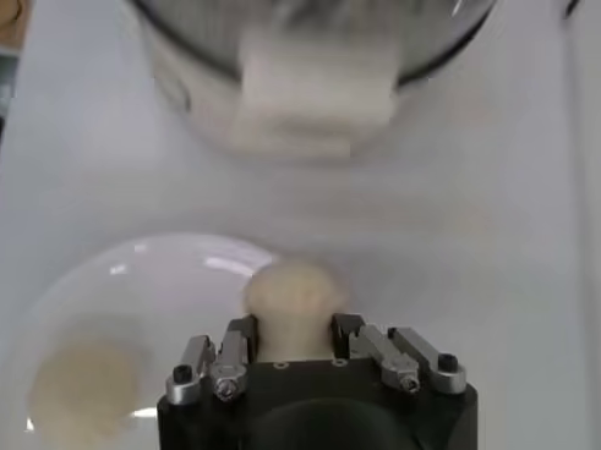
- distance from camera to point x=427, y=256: 42.3 cm
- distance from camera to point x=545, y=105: 49.0 cm
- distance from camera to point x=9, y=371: 30.8 cm
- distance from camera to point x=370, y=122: 22.2 cm
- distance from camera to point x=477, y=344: 41.3 cm
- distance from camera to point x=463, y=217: 44.1 cm
